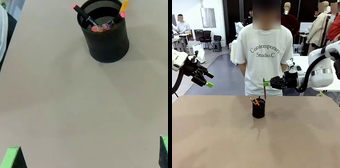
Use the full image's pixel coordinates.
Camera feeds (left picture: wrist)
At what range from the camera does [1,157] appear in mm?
447

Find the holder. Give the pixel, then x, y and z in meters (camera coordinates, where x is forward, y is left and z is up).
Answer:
(104, 40), at (0.420, -0.036, 0.074)

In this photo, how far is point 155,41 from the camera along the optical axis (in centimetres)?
47.5

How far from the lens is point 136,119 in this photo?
1.379ft

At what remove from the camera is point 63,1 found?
1.899ft

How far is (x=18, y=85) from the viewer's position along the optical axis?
506 mm

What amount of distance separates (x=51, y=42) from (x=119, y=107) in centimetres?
21.1

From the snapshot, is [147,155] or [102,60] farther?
[102,60]

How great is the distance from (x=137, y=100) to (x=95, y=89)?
0.08 meters

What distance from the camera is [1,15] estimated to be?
27.74 inches

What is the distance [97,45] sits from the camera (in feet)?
1.43

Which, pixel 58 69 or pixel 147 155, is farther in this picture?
pixel 58 69

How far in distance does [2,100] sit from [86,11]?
0.25 m

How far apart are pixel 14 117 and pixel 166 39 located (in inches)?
13.37

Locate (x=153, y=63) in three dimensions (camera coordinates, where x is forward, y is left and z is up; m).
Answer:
(0.457, -0.131, 0.039)

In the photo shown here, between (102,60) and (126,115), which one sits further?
(102,60)

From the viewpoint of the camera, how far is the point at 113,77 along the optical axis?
464 mm

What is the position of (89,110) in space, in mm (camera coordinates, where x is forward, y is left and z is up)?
(448, -9, -48)
